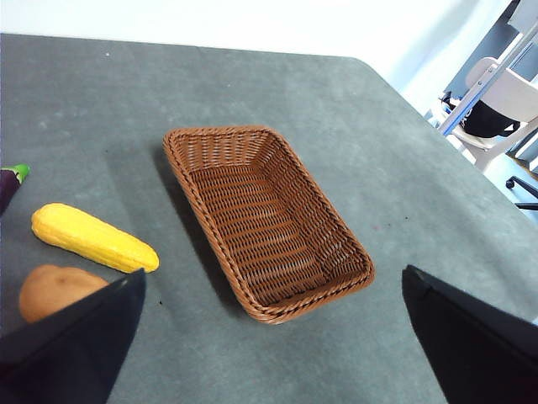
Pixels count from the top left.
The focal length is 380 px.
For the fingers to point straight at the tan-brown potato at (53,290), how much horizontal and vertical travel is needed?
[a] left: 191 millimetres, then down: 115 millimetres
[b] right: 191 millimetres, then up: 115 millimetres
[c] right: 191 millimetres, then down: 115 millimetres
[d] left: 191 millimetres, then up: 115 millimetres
a
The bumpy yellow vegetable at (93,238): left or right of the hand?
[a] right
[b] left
b
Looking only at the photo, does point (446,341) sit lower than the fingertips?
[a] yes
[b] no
a
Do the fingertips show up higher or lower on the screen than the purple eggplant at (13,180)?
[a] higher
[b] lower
b
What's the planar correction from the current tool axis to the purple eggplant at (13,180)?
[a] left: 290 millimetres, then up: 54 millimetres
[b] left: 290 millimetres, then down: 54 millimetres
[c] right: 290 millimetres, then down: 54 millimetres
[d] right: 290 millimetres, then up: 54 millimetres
b
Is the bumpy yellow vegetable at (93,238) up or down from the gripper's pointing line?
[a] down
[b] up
a
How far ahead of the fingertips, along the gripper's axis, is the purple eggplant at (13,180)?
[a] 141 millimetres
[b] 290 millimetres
b
